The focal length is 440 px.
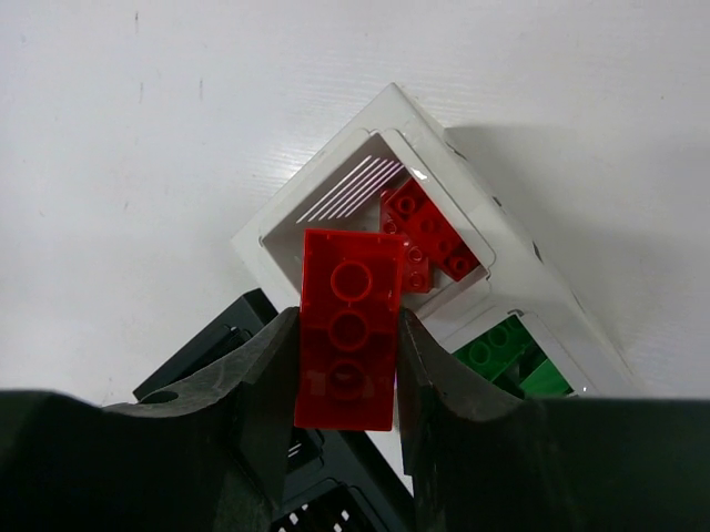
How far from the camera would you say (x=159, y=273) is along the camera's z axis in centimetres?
39.7

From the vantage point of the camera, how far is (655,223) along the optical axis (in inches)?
10.19

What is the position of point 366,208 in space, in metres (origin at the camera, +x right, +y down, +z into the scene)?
(0.001, -0.036, 0.292)

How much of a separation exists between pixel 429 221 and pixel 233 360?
15.9 cm

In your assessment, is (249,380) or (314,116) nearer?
(249,380)

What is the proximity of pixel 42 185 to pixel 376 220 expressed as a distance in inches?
14.29

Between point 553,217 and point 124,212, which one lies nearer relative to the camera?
point 553,217

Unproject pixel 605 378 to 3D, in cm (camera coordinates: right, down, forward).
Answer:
(9.0, 4.3, 16.1)

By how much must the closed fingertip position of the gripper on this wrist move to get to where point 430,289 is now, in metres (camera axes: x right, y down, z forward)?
(0.048, -0.002, 0.128)

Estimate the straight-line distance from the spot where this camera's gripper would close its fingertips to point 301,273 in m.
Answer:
0.067

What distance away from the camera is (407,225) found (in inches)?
9.31

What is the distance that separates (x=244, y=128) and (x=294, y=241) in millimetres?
168

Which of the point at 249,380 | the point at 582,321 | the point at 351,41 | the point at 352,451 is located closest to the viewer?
the point at 249,380

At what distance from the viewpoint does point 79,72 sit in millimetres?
395

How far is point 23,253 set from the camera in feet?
1.507

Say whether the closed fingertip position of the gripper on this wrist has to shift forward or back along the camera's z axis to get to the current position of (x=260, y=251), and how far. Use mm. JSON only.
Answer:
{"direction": "forward", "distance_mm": 55}

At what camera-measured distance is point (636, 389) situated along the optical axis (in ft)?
0.525

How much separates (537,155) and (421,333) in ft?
0.675

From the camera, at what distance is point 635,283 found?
0.267 metres

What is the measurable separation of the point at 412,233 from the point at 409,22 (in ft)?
0.505

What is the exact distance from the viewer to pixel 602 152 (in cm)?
26.3

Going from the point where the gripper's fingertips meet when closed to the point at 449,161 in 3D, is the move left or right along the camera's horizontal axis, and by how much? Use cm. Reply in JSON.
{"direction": "right", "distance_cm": 3.9}

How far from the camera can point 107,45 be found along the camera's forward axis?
0.380 m

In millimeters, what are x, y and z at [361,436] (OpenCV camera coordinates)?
(-2, 84, 210)

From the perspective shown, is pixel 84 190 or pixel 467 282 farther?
pixel 84 190

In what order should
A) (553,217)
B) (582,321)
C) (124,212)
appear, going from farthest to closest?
(124,212) > (553,217) > (582,321)

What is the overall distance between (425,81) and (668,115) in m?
0.146
